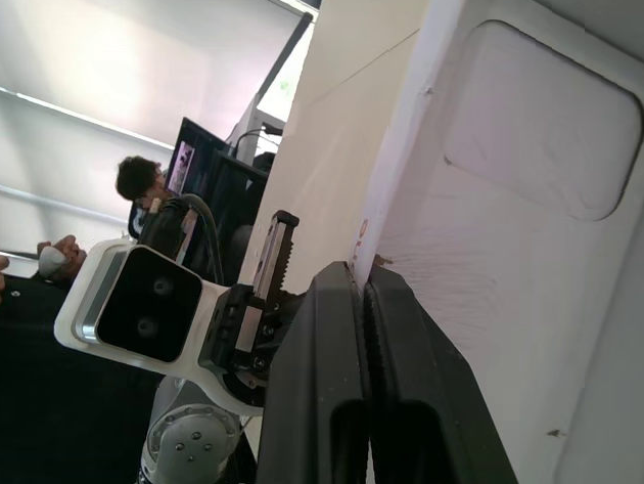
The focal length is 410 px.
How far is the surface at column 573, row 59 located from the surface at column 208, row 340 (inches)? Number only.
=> 7.0
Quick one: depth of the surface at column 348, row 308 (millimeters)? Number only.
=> 71
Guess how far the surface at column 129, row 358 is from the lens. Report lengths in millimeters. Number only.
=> 167
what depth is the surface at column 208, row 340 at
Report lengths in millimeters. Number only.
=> 183
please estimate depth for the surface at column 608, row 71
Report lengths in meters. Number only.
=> 0.133
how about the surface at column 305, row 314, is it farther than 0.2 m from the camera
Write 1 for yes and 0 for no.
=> 0
